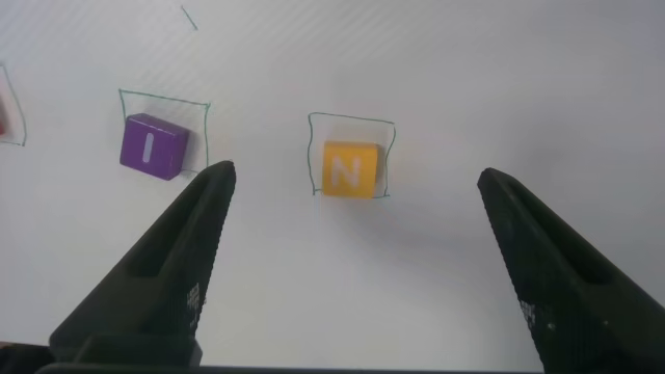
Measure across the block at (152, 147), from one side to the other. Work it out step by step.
Physical size ≈ 3.1 cm
Opposite edges: (144, 172), (161, 120)
Size in the image = √((161 - 144)² + (172 - 120)²) = 55 px
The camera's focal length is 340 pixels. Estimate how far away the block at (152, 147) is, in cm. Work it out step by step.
Distance = focal length × physical size / size in the image = 340 × 3.1 / 55 = 19.2 cm
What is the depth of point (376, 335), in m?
0.24
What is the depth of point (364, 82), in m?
0.19
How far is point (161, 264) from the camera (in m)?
0.08
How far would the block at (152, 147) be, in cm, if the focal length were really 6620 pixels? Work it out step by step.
Distance = focal length × physical size / size in the image = 6620 × 3.1 / 55 = 373.1 cm
